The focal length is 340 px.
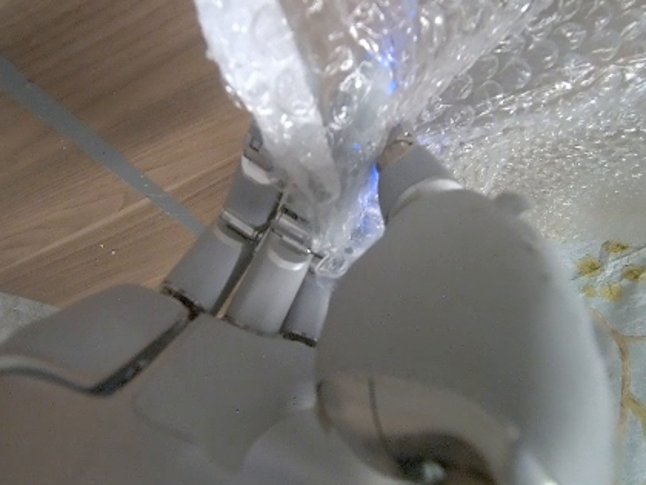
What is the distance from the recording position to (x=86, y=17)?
212 millimetres

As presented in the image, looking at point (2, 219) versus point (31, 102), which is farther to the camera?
point (2, 219)

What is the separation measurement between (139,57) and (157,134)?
0.203 feet

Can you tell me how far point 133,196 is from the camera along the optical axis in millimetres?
332

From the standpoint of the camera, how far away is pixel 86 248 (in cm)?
37.2

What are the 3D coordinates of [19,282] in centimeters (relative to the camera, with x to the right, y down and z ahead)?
(-34.0, 4.2, 37.9)

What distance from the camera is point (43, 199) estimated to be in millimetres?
301

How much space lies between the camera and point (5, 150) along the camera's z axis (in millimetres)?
256

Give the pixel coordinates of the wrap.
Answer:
(314, 113)

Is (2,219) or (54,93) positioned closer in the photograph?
(54,93)

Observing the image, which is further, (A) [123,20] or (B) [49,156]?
(B) [49,156]

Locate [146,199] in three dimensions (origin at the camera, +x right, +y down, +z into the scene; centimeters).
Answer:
(-17.5, -3.9, 34.1)

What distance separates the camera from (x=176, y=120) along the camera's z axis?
0.28 m

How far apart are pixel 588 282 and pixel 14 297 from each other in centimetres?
77.9

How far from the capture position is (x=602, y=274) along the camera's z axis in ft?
1.71

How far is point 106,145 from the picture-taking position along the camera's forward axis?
281 mm

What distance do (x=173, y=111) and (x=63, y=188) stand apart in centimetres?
12.0

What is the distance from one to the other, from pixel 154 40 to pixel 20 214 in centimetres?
20.2
